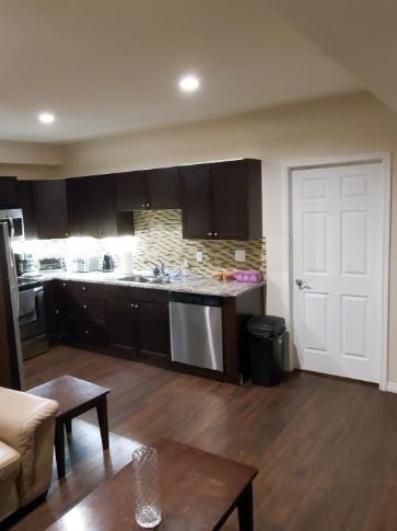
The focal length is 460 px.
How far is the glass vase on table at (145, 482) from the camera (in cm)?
181.2
